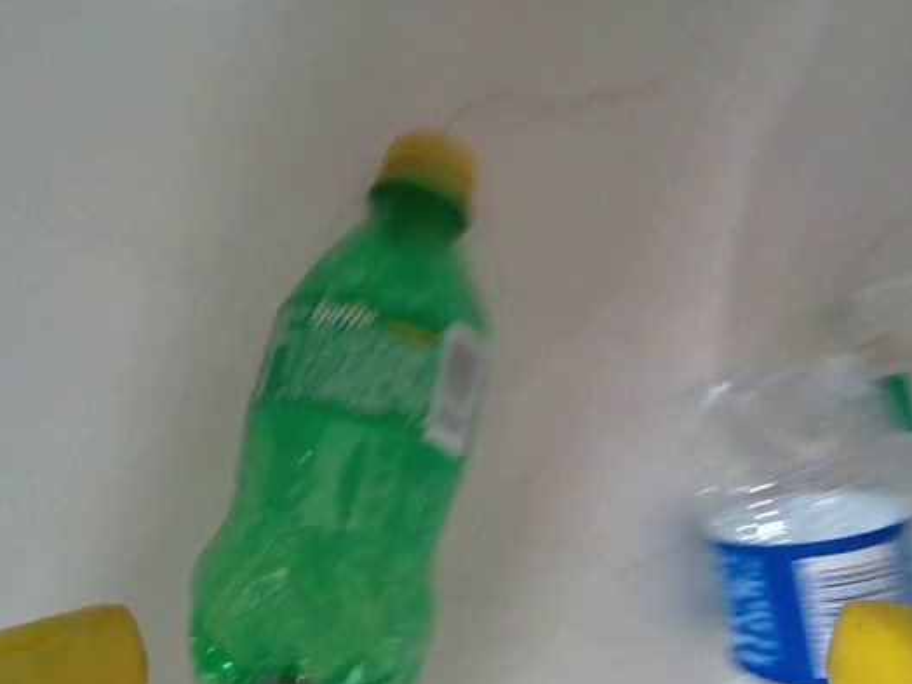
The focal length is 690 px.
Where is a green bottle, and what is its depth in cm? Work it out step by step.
Pixel: (350, 526)
Edge pixels: (250, 399), (470, 448)
Span in pixels = √((470 - 250)² + (448 - 399)²) = 225 px
True span ≈ 5.6 cm
Distance = focal length × true span / span in pixels = 690 × 5.6 / 225 = 17.2 cm
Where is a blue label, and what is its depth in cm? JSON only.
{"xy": [811, 578], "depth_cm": 18.3}
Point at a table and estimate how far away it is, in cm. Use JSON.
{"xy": [107, 230], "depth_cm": 21.5}
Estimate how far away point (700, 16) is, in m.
0.254
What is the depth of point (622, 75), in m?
0.247
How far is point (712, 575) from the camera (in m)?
0.234
